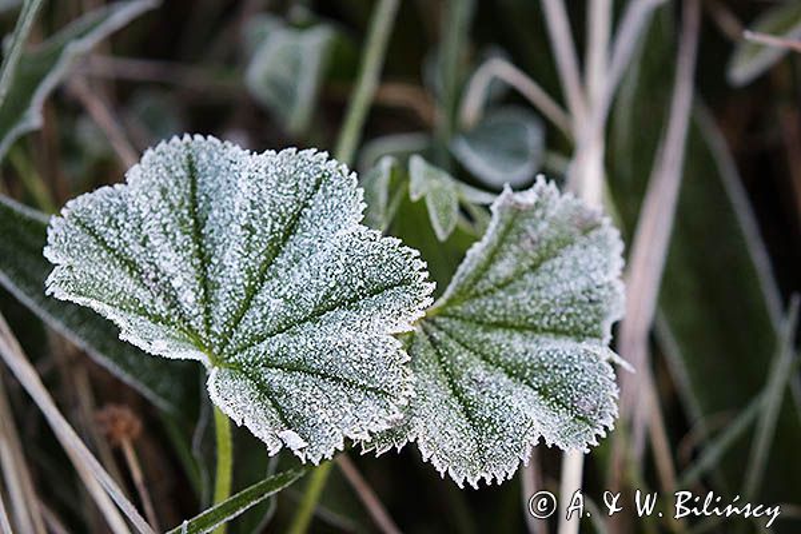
The blade of grass @ (x=772, y=405): how wide, in cm?
Answer: 0.3 cm
Ignore everything else; how wide is the green grass blade @ (x=721, y=443), in cm?
Answer: 0.3 cm
how far is the green grass blade @ (x=721, y=443) from the blade of grass @ (x=772, y=405) in real life
[cm]
Answer: 1.1 cm
